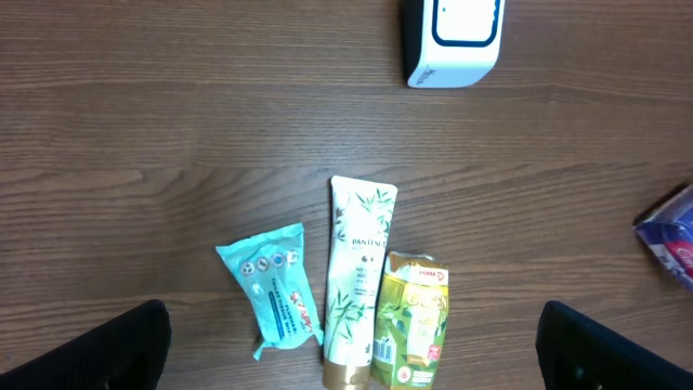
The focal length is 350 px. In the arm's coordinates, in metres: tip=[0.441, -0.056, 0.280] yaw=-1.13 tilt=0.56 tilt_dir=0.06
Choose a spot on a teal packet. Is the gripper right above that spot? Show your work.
Teal packet: pixel (263, 259)
Where the gripper would land: (286, 244)
Error right in the picture ≈ -0.021 m
Error up in the picture ≈ -0.014 m
Picture right, in the arm's axes = (cos(yaw), sin(yaw)) = (cos(-1.13), sin(-1.13)) = (0.427, -0.904)
Picture up, in the arm's axes = (-sin(yaw), cos(yaw)) = (0.904, 0.427)
Move = error right × picture right + error up × picture up = -0.021 × (0.427, -0.904) + (-0.014) × (0.904, 0.427) = (-0.022, 0.013) m
Target = tip + move = (0.441, -0.056) + (-0.022, 0.013) = (0.419, -0.043) m
Distance to move = √((-0.022)² + 0.013²) = 0.026 m
Lined up (within 0.02 m)? 0.026 ≥ 0.02, so no
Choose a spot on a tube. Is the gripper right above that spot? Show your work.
Tube: pixel (362, 198)
Where the gripper would land: (286, 244)
Error right in the picture ≈ 0.079 m
Error up in the picture ≈ 0.048 m
Picture right, in the arm's axes = (cos(yaw), sin(yaw)) = (cos(-1.13), sin(-1.13)) = (0.427, -0.904)
Picture up, in the arm's axes = (-sin(yaw), cos(yaw)) = (0.904, 0.427)
Move = error right × picture right + error up × picture up = 0.079 × (0.427, -0.904) + 0.048 × (0.904, 0.427) = (0.077, -0.051) m
Target = tip + move = (0.441, -0.056) + (0.077, -0.051) = (0.518, -0.107) m
Distance to move = √(0.077² + (-0.051)²) = 0.092 m
Lined up (within 0.02 m)? 0.092 ≥ 0.02, so no
